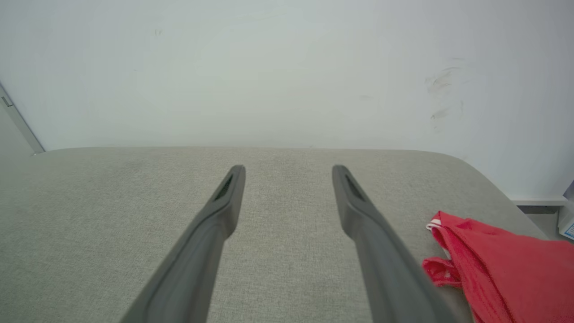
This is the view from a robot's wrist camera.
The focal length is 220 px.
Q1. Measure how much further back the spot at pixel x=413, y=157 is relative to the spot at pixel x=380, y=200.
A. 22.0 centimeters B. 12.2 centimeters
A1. B. 12.2 centimeters

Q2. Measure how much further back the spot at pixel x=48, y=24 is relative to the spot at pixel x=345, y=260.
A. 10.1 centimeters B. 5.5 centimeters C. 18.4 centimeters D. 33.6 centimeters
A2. D. 33.6 centimeters

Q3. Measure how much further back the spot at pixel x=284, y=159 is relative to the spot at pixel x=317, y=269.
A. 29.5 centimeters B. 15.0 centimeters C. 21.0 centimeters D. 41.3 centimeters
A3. C. 21.0 centimeters

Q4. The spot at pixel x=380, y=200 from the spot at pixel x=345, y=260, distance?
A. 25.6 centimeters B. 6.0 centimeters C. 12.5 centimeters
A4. C. 12.5 centimeters

